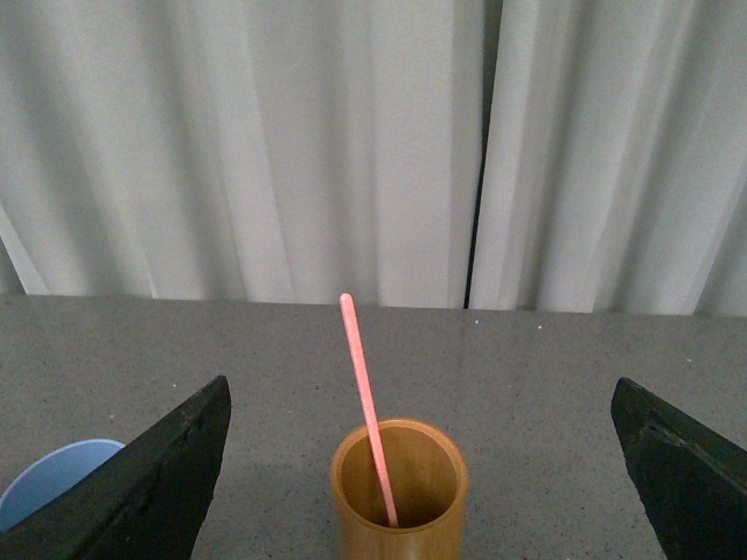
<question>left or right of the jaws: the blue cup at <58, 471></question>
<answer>left</answer>
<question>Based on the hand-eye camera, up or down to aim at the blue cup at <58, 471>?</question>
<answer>down</answer>
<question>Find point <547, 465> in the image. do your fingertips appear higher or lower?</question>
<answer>higher</answer>
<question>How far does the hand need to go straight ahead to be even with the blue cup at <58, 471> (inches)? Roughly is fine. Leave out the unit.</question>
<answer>5</answer>
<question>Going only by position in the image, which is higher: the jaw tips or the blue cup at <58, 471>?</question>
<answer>the jaw tips</answer>
